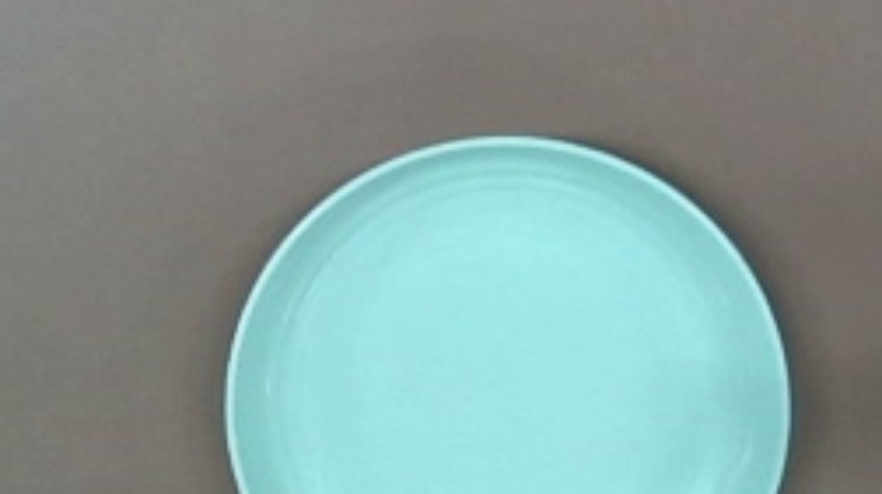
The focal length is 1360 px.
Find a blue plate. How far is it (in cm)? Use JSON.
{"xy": [512, 376], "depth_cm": 49.8}
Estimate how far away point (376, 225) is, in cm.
48.7
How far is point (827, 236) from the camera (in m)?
0.490
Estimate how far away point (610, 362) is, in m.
0.496
